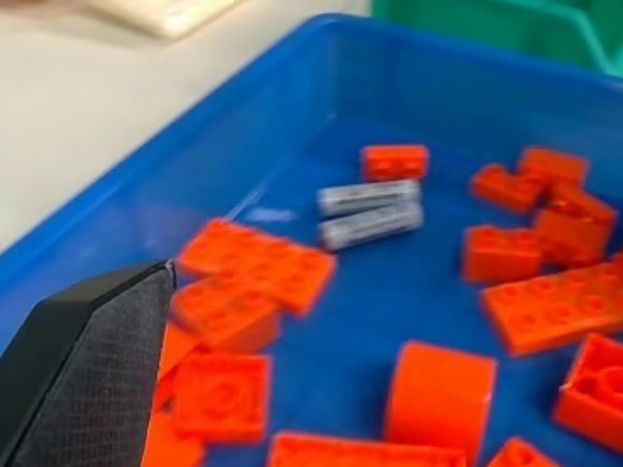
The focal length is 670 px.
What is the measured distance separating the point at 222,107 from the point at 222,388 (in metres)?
0.121

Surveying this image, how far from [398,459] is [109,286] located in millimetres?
152

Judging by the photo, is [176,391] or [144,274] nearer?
[144,274]

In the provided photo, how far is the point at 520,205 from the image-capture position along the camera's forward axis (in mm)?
317

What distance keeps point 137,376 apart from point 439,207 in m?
0.252

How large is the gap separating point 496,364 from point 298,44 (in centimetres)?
18.4

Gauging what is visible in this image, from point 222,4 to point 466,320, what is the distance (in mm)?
339

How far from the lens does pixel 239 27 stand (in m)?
0.494

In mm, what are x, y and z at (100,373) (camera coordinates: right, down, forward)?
(-23, 15, 74)

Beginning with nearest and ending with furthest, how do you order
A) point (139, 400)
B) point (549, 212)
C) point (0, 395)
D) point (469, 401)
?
point (0, 395) → point (139, 400) → point (469, 401) → point (549, 212)

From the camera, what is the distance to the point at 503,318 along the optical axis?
25.7 centimetres

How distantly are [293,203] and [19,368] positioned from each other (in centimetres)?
25.8

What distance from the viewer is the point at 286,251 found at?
0.912ft

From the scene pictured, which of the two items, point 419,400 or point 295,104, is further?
point 295,104

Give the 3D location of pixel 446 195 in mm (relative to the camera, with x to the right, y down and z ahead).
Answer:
(67, -19, 328)

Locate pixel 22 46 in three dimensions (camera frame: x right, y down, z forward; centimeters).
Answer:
(-20.0, -13.0, 46.6)

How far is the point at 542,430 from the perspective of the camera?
0.745 ft

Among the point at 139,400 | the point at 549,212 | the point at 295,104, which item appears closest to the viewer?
the point at 139,400

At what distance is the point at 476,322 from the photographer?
0.873 ft

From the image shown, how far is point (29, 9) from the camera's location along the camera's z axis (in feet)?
1.668

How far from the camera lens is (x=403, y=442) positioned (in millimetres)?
215

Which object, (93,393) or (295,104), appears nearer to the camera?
(93,393)

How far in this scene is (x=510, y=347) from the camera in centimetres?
25.1
